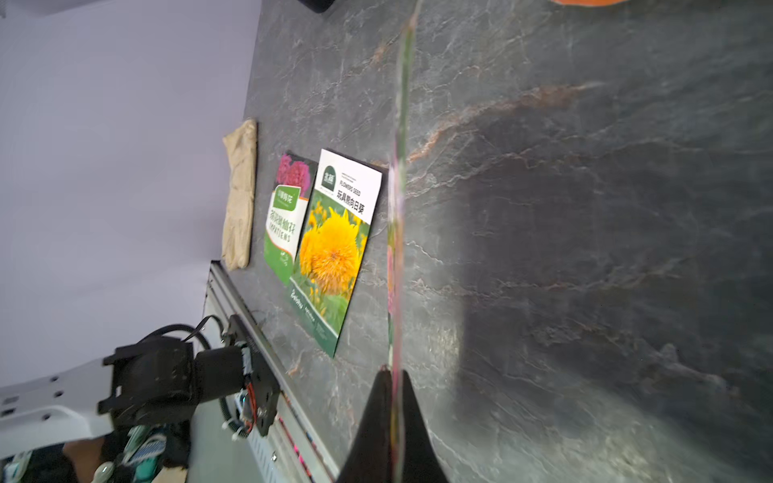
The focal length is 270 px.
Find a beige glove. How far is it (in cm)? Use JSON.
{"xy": [240, 141], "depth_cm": 49.9}
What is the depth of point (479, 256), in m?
0.166
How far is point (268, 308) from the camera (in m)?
0.382
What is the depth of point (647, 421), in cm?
10.9
